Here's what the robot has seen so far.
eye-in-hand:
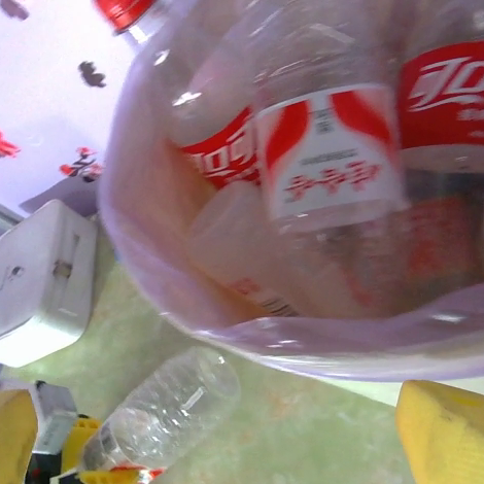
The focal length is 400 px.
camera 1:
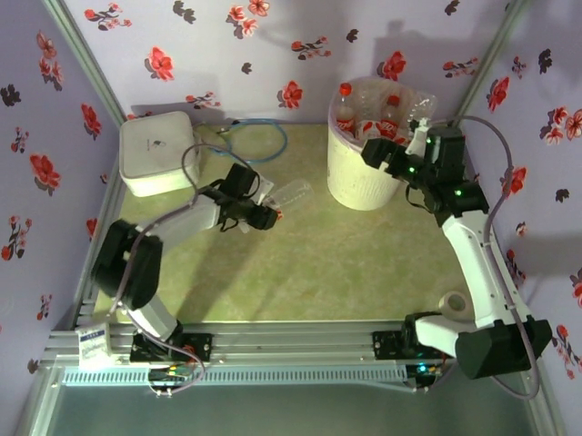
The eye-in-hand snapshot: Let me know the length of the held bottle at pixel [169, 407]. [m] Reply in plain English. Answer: 0.147 m end to end.
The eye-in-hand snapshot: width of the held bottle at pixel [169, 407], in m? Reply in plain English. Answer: Just about 0.077 m.
